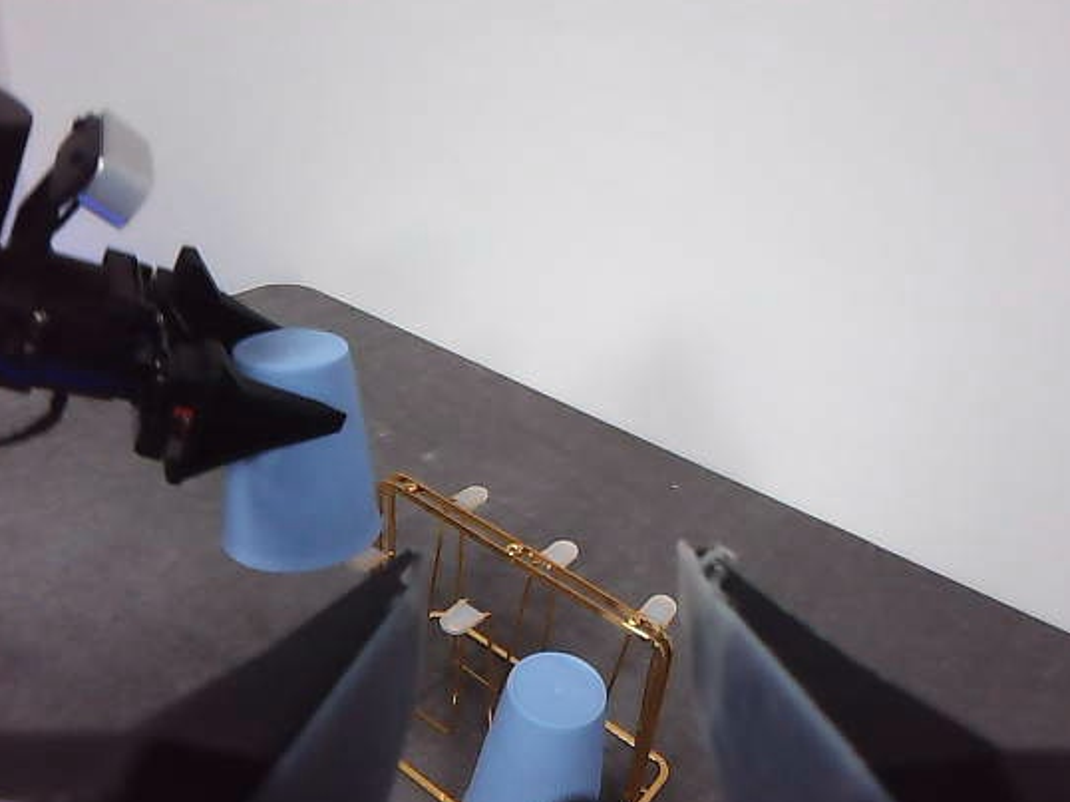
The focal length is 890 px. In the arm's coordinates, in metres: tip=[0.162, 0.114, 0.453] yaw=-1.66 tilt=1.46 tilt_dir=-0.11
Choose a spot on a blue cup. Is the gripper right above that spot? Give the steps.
Blue cup: pixel (539, 761)
Where the gripper would land: below the image
Gap right in the image ≈ 0.041 m
Gap up in the image ≈ 0.229 m
Image right, in the arm's axes = (cos(yaw), sin(yaw)) = (cos(-1.66), sin(-1.66)) = (-0.089, -0.996)
Image up, in the arm's axes = (-sin(yaw), cos(yaw)) = (0.996, -0.089)
Move = gap right × image right + gap up × image up = 0.041 × (-0.089, -0.996) + 0.229 × (0.996, -0.089) = (0.224, -0.061) m
Target = tip + move = (0.162, 0.114) + (0.224, -0.061) = (0.386, 0.053) m
Length of the move = √(0.224² + (-0.061)²) = 0.232 m
Lined up (within 0.02 m)? 0.232 ≥ 0.02, so no
